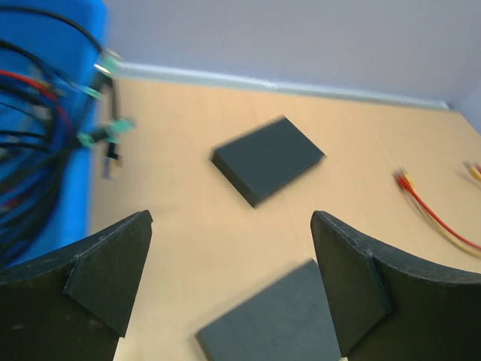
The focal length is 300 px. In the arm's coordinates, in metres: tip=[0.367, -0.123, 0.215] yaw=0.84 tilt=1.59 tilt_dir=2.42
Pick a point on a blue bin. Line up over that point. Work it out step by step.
Blue bin: at (46, 37)
Spot straight below the gripper: (184, 323)
Offset right in the image ~ -0.236 m
Offset up in the image ~ 0.320 m
Image right, in the arm's axes = (cos(yaw), sin(yaw)) = (cos(0.84), sin(0.84)) = (0.667, 0.745)
Image up, in the arm's axes = (-sin(yaw), cos(yaw)) = (-0.745, 0.667)
Move = offset right * image right + offset up * image up = -0.236 * (0.667, 0.745) + 0.320 * (-0.745, 0.667) = (-0.396, 0.038) m
New position = tip + move = (0.367, -0.123) + (-0.396, 0.038) = (-0.029, -0.085) m
Distance to move = sqrt((-0.396)**2 + 0.038**2) = 0.398 m
Lined up before moving (within 0.02 m)? 0.398 >= 0.02, so no
